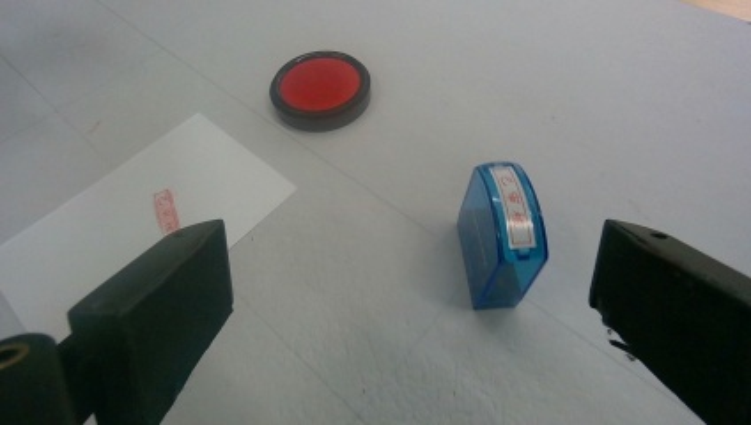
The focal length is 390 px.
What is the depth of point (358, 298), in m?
0.192
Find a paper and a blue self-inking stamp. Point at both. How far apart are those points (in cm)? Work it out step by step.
Paper: pixel (64, 255), depth ~ 21.5 cm
Blue self-inking stamp: pixel (502, 225), depth ~ 14.5 cm
Offset in the image plane ~ 22.4 cm
Depth offset = 21.5 - 14.5 = 7.0 cm
Distance = sqrt(offset in the image plane**2 + depth offset**2) = sqrt(22.4**2 + 7.0**2) = 23.5 cm
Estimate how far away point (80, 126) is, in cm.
27.0
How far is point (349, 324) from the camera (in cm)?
18.5
